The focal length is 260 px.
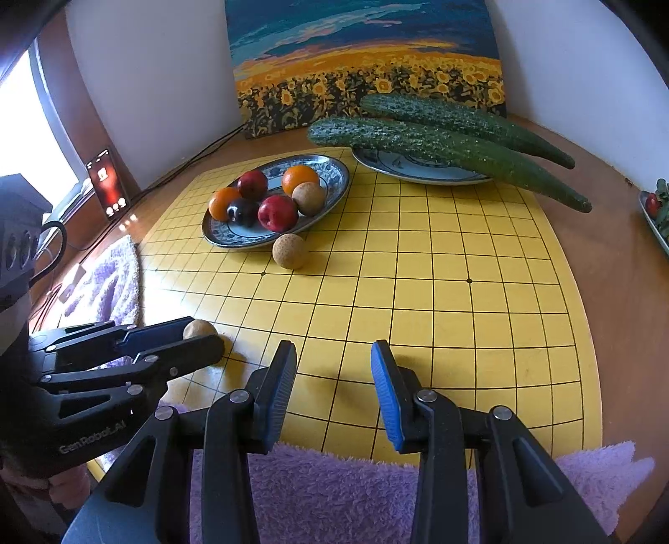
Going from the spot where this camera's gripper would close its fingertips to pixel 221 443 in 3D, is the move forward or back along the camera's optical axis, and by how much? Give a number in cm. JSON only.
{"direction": "back", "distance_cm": 7.5}

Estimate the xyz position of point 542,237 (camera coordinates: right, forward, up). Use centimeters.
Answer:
(16.3, 15.2, 3.4)

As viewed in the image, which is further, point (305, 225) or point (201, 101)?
point (201, 101)

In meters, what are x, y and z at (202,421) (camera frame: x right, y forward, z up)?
(-0.043, 0.067, -0.046)

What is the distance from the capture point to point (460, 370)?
114 millimetres

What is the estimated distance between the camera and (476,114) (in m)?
0.196

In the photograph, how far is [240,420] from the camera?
0.218 ft

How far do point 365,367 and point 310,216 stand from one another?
123 millimetres

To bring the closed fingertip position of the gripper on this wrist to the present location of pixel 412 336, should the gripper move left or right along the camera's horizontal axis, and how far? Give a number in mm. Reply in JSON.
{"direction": "right", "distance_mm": 41}

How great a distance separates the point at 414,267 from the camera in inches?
6.32

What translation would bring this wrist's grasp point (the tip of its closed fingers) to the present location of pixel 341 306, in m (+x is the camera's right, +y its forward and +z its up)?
(0.003, 0.025, 0.021)

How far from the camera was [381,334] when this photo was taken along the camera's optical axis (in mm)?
138

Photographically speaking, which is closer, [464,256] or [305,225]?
[464,256]

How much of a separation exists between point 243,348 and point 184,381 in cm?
5.1

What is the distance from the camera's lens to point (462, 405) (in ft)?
0.340

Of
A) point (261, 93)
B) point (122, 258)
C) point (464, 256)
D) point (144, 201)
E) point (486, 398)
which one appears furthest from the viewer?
point (144, 201)

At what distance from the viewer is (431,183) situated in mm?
186

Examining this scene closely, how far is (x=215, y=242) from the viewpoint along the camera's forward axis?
19.9 cm

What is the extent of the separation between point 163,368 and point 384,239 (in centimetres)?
16.1

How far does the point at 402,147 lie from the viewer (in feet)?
0.648

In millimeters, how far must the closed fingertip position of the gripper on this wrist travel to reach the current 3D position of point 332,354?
8

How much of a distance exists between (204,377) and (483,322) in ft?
0.561

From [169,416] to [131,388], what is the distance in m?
0.032

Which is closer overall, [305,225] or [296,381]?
[296,381]

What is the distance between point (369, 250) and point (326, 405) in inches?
4.19

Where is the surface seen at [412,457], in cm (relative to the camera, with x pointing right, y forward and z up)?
(3.5, 9.4, -8.1)

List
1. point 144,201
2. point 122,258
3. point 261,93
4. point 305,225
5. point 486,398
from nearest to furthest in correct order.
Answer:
point 486,398 < point 305,225 < point 122,258 < point 261,93 < point 144,201
